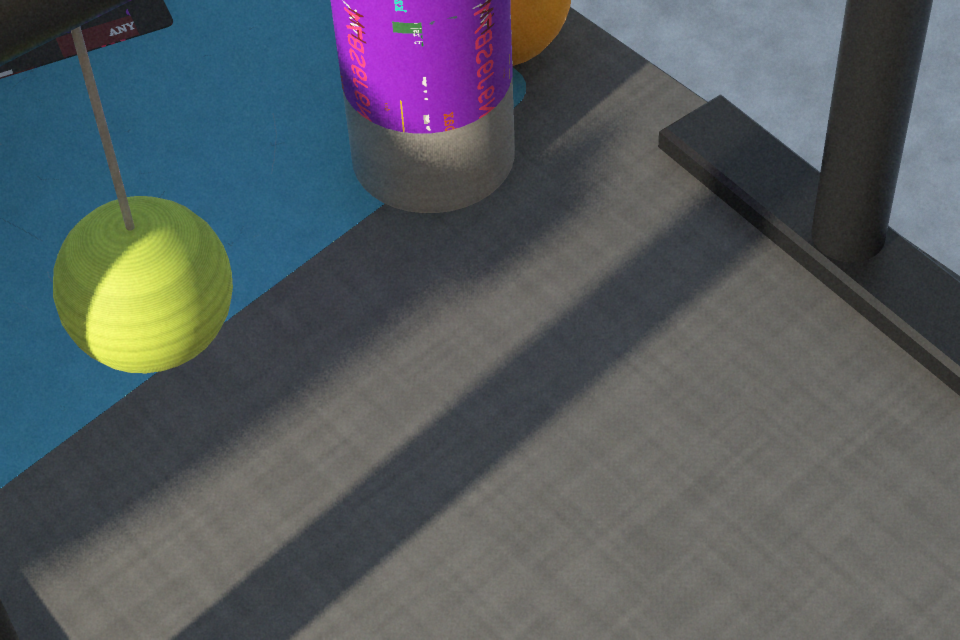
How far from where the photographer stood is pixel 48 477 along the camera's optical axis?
0.59 m

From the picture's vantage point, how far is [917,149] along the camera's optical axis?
6.348 ft

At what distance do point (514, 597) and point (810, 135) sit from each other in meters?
1.47

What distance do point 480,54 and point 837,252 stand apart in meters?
0.14

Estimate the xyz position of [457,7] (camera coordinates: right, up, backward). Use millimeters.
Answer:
(-7, 99, -583)

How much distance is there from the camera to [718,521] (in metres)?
0.57

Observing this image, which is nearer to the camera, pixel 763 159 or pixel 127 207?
pixel 127 207

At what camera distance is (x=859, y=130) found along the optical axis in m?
0.57

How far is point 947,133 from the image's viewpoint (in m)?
1.95

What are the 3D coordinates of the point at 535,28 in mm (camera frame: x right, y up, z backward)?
(20, 106, -667)

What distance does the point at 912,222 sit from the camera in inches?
73.62

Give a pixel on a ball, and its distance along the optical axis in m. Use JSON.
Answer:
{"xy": [142, 285], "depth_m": 0.393}

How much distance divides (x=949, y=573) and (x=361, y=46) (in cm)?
25.0

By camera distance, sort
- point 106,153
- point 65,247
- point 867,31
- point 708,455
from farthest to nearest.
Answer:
point 708,455 → point 867,31 → point 65,247 → point 106,153

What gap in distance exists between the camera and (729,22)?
2.07 meters

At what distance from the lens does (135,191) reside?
2.184ft

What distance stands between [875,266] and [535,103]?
148mm

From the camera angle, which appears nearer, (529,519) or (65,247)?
(65,247)
